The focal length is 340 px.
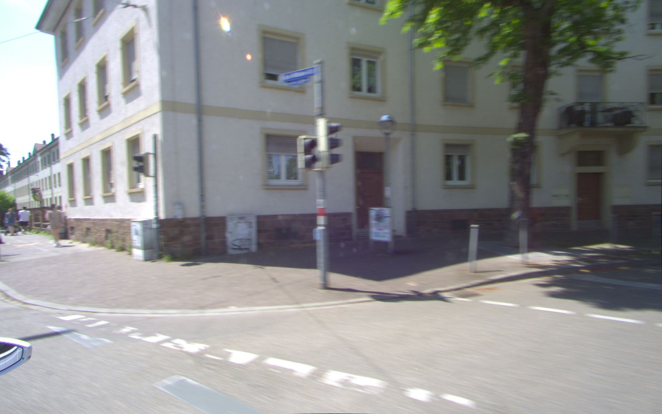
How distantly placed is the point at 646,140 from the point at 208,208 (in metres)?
17.5

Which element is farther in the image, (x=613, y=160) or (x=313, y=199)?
(x=613, y=160)

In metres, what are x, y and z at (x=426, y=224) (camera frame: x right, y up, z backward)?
(3.53, -0.38, -12.57)

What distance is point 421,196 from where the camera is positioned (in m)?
12.6

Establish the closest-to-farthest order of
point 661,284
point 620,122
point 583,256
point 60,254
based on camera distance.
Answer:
point 661,284 → point 583,256 → point 60,254 → point 620,122

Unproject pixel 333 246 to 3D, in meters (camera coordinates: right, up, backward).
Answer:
(0.07, -1.01, -10.57)

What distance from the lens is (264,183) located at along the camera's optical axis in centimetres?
1038

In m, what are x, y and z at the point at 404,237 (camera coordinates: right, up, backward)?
(2.63, -0.86, -12.26)

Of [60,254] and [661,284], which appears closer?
[661,284]

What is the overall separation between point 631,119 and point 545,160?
3.40 m

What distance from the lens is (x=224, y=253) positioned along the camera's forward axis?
961 cm

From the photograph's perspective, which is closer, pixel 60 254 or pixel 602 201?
pixel 60 254

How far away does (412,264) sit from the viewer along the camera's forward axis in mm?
8197

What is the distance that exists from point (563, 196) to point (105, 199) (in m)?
18.0

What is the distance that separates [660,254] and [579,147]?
6597 mm

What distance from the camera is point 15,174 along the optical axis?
77586 millimetres

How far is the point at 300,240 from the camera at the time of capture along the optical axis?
10870 mm

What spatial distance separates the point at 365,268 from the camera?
7.89m

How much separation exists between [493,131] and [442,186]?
10.1 ft

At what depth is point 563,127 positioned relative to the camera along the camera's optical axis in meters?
13.8

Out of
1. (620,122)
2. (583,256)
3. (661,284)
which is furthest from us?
(620,122)

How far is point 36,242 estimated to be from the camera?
48.9ft

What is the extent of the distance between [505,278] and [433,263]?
172 cm
